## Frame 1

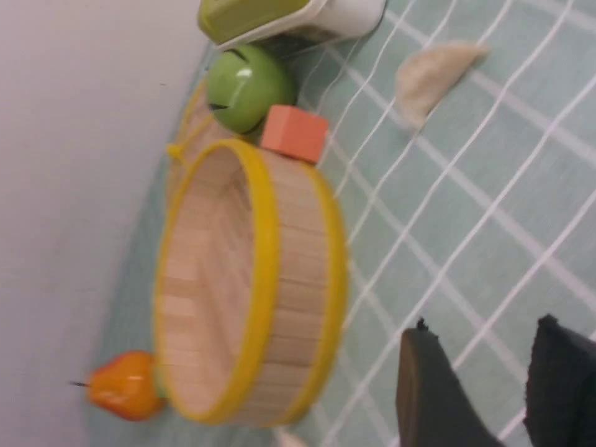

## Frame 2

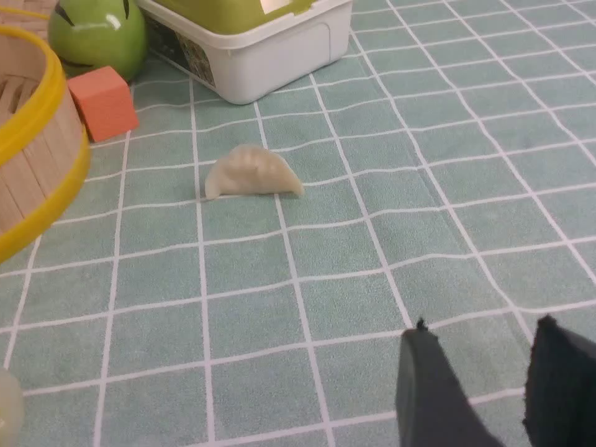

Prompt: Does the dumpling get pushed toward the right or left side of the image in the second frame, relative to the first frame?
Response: left

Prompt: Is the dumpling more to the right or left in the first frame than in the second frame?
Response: right

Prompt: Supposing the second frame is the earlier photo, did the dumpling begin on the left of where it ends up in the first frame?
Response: yes

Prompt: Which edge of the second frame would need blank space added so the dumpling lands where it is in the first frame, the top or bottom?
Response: bottom

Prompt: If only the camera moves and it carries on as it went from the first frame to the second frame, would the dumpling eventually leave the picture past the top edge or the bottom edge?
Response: the bottom edge

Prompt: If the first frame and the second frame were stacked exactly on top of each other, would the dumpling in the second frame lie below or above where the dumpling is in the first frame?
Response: below

